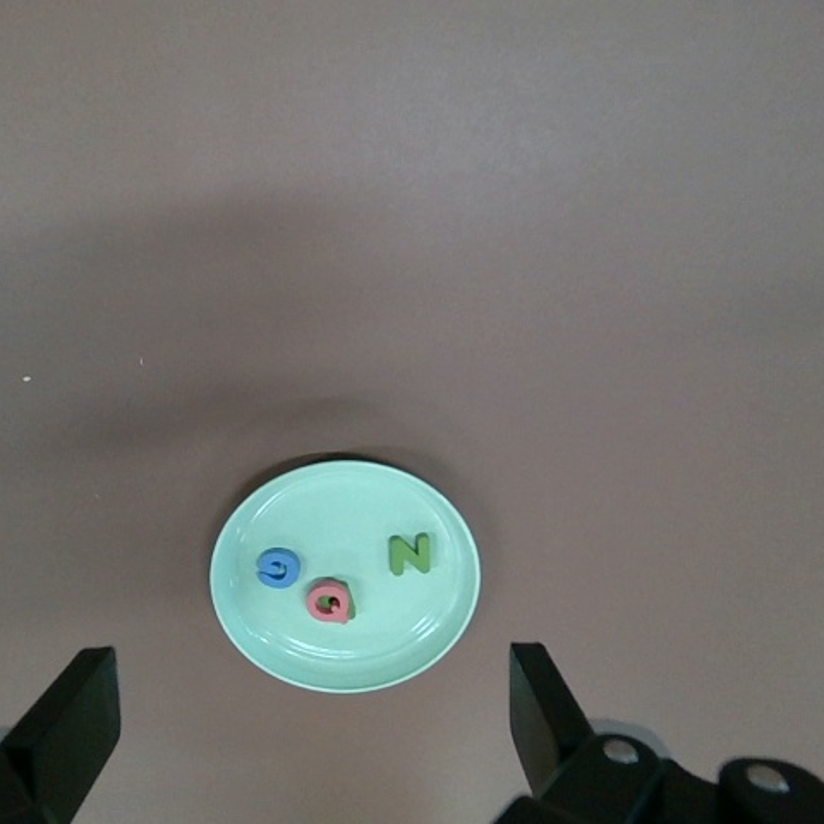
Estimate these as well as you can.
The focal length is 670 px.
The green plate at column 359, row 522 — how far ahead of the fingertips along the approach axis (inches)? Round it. 13 in ahead.
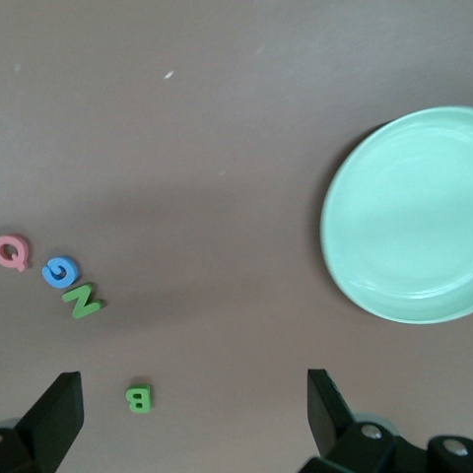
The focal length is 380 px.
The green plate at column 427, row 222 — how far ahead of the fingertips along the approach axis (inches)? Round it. 8 in ahead.
